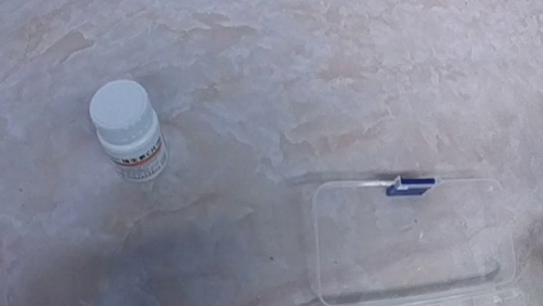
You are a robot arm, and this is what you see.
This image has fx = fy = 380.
Would 'it's to the right of the blue latch' be a correct hint for locating the white pill bottle @ (124, 116) in this photo? Answer: no
If fog creeps into the image from the bottom edge, which of the blue latch or the white pill bottle @ (124, 116) is swallowed first? Answer: the blue latch
If the hand sits mid-frame, which side of it, left or right, has less room to spare because of the white pill bottle @ (124, 116)? Answer: left
Reading the picture upward from its lower edge, which comes last, the white pill bottle @ (124, 116) or the blue latch? Answer: the white pill bottle
If the blue latch were pushed sideways toward the image's middle, would it go left or right? Answer: left
